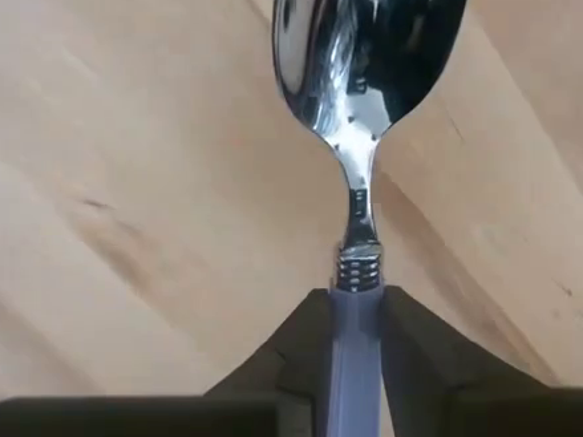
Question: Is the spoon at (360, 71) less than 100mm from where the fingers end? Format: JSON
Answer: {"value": true}

